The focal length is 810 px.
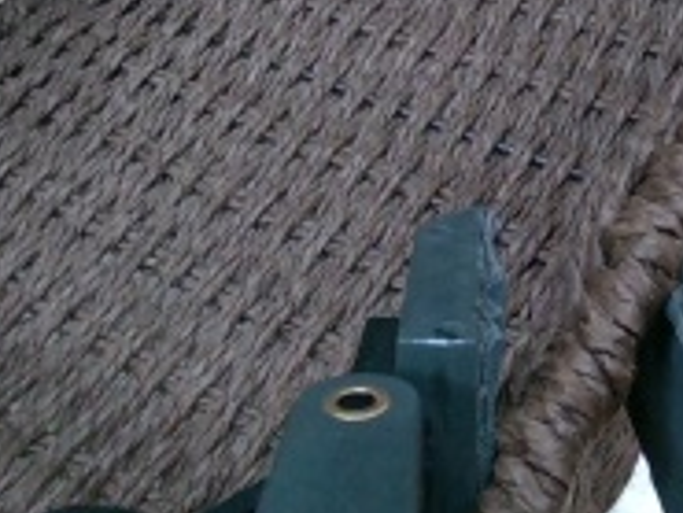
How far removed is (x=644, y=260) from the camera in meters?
0.083

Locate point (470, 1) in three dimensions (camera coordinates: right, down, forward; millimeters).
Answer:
(39, -78, 239)

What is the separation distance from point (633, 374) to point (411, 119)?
0.146 meters

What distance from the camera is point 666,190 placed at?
8.6cm

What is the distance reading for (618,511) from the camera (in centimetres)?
17.7

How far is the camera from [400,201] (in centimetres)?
21.3

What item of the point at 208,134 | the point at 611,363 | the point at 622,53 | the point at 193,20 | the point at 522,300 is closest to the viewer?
the point at 611,363

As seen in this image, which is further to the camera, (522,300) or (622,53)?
(622,53)

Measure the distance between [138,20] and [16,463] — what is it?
14.0cm

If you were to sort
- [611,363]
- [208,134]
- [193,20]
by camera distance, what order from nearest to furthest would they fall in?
[611,363]
[208,134]
[193,20]

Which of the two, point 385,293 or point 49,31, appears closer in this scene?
point 385,293

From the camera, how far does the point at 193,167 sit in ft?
0.773

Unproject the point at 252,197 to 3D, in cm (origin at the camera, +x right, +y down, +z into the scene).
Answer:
(-2.3, -1.6, 22.5)

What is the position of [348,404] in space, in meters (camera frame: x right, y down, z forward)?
(0.001, 0.013, 0.073)

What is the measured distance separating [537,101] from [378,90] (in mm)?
46

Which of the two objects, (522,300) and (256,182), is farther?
(256,182)

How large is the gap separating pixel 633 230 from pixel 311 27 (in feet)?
0.602

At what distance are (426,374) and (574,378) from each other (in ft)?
0.051

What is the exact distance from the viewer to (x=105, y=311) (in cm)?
22.0

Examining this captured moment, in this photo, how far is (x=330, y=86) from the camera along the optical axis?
23.6 cm

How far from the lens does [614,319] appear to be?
81 mm

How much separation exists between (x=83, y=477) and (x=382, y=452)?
0.151m

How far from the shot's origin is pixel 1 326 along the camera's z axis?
8.91 inches
